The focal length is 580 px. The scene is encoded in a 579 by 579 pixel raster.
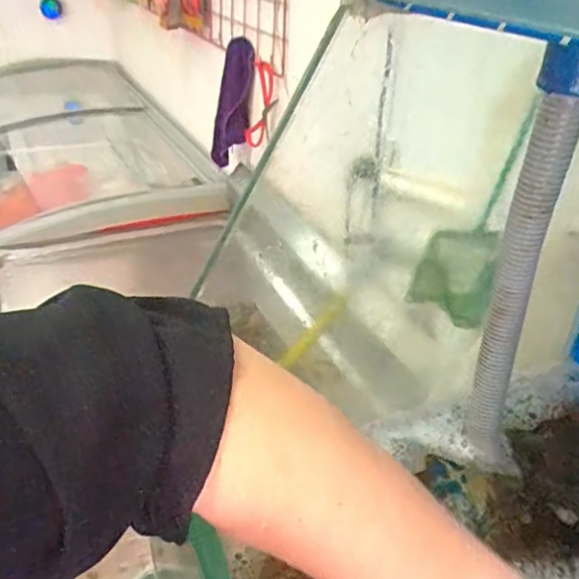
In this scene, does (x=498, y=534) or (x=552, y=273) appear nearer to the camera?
(x=498, y=534)

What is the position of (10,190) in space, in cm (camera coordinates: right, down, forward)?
(-90.9, -32.1, 188.6)

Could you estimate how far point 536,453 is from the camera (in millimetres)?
458

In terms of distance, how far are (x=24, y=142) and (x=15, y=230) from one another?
1053 millimetres

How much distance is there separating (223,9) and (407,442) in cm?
112.7

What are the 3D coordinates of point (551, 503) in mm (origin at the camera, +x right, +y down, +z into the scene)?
(189, 154, 418)

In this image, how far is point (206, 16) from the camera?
54.42 inches

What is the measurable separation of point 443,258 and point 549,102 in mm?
201

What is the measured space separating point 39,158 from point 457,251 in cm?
213.6

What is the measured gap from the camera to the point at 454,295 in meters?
0.512

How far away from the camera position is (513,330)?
0.400m

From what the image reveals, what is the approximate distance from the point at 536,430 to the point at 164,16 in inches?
57.55

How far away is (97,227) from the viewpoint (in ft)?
4.530

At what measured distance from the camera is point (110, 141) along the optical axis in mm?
2123

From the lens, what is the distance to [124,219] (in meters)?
1.411

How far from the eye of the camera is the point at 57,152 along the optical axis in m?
2.206

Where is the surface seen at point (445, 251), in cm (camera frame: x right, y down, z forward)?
(13.3, -3.3, 49.4)

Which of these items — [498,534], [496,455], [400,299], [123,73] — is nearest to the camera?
[498,534]

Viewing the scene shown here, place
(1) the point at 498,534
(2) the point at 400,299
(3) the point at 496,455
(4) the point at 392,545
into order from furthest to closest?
(2) the point at 400,299, (3) the point at 496,455, (1) the point at 498,534, (4) the point at 392,545

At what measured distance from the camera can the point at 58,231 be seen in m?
1.322

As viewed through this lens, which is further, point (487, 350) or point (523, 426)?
point (523, 426)

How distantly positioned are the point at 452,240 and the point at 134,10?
5.233 feet
